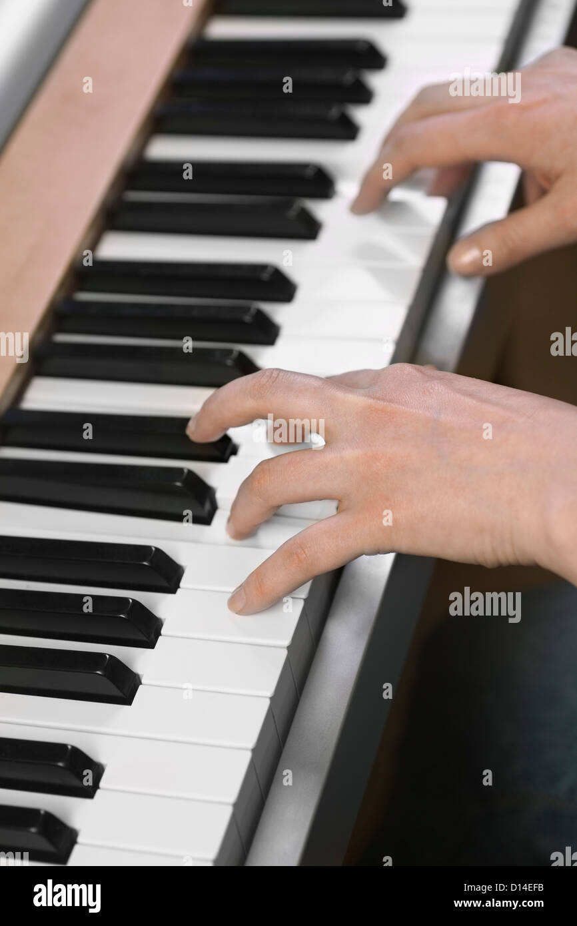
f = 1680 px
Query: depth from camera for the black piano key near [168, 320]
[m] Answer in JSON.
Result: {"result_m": 0.695}
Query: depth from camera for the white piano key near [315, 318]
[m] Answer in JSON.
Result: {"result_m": 0.690}
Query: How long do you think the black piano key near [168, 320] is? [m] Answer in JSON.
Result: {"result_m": 0.093}
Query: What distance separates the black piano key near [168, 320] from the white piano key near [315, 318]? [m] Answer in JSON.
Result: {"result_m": 0.061}
